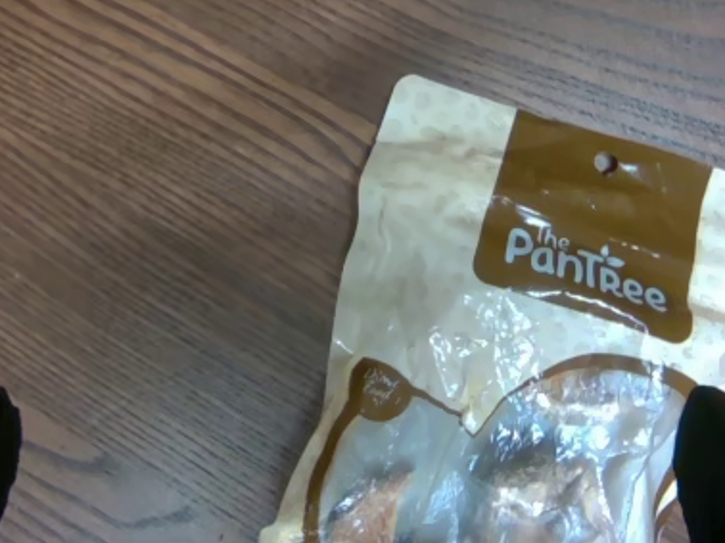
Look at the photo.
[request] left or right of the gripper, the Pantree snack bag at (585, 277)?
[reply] right
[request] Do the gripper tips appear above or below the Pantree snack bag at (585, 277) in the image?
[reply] below
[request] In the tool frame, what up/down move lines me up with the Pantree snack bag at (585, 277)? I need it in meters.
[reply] 0.035 down
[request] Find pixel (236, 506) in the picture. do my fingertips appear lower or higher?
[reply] higher
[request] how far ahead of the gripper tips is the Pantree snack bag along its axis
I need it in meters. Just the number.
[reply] 0.096
